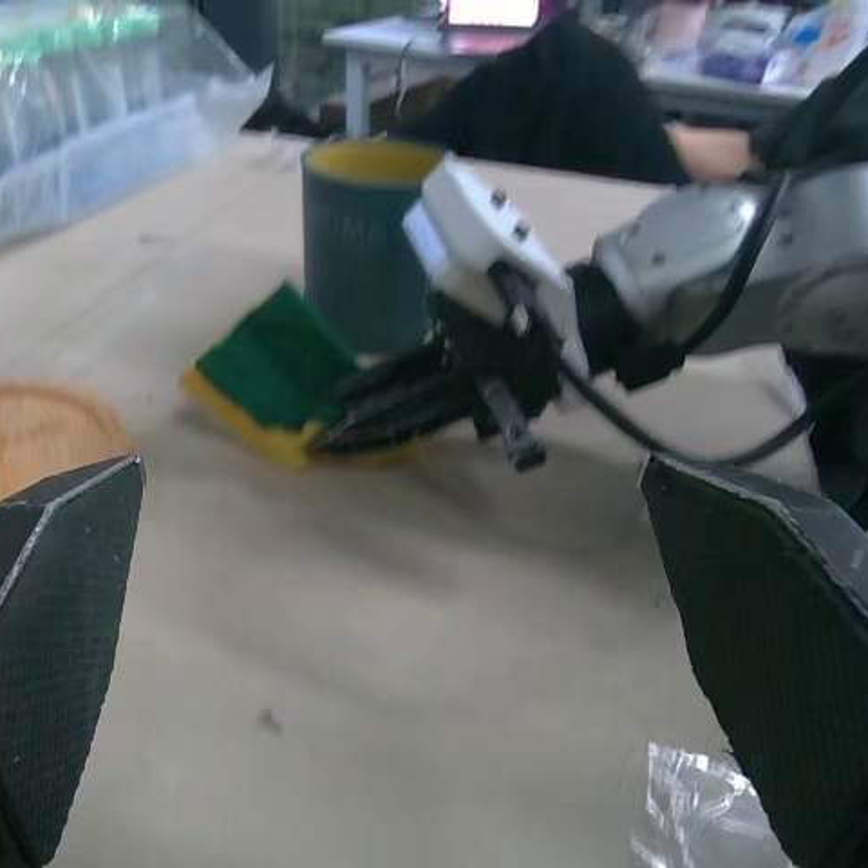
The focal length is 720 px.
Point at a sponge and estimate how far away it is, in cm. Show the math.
Position in the image: (266, 380)
Edges: (234, 431), (335, 330)
Size in the image = √((335 - 234)² + (431 - 330)²) = 143 px
Actual size ≈ 6.5 cm
Depth = focal length × actual size / size in the image = 720 × 6.5 / 143 = 32.7 cm
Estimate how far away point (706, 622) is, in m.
0.081
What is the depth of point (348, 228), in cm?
33.5
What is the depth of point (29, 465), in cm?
28.5
